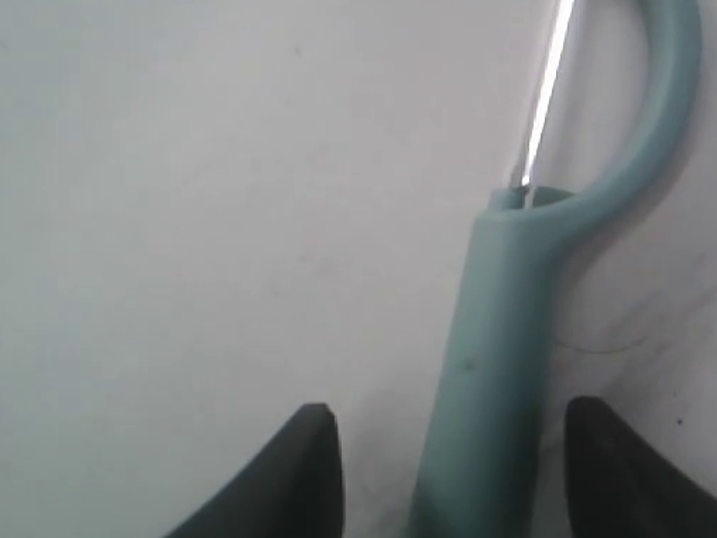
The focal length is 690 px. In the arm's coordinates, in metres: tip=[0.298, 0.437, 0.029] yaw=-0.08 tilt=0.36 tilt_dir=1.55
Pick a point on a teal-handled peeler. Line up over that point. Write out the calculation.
Teal-handled peeler: at (484, 428)
Where the gripper would land: (449, 464)
Error right in the picture ~ 0.005 m
Error up in the picture ~ 0.007 m
Picture right, in the arm's axes = (cos(yaw), sin(yaw)) = (cos(-0.08), sin(-0.08)) = (0.997, -0.080)
Picture up, in the arm's axes = (-sin(yaw), cos(yaw)) = (0.080, 0.997)
Move = error right * picture right + error up * picture up = 0.005 * (0.997, -0.080) + 0.007 * (0.080, 0.997) = (0.006, 0.007) m
Target = tip + move = (0.298, 0.437) + (0.006, 0.007) = (0.304, 0.444) m
Length of the move = sqrt(0.006**2 + 0.007**2) = 0.009 m
Lined up before moving (within 0.02 m)? 0.009 < 0.02, so yes
